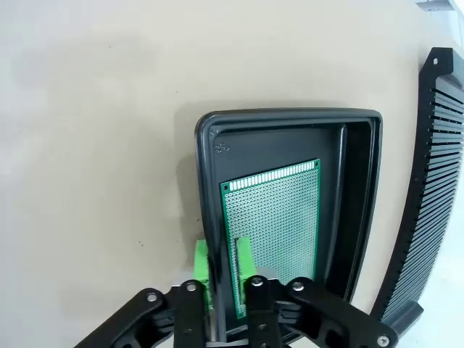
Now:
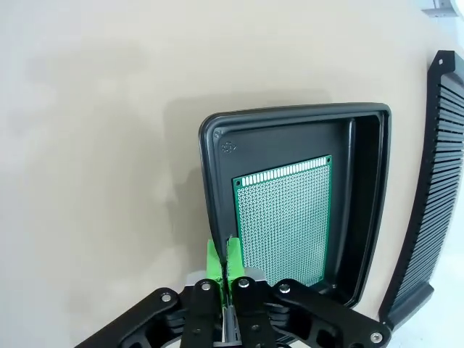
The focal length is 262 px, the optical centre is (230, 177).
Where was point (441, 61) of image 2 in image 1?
[436, 61]
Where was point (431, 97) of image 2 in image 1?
[424, 102]
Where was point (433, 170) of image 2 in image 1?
[426, 184]
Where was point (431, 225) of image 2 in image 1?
[424, 241]
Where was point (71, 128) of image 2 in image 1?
out of view
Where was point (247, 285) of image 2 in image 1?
on the gripper
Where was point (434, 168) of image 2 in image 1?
[427, 182]
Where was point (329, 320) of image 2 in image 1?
on the gripper
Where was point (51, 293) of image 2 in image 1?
out of view
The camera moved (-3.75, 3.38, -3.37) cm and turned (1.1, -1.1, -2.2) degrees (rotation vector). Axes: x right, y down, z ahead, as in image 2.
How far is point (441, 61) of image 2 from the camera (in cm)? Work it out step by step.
Same point in image 1: (436, 61)
Lens distortion: too large to triangulate
Depth ~ 25.1 cm
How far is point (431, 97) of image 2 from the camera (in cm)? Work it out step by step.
Same point in image 1: (424, 102)
Lens distortion: too large to triangulate
Depth ~ 27.4 cm
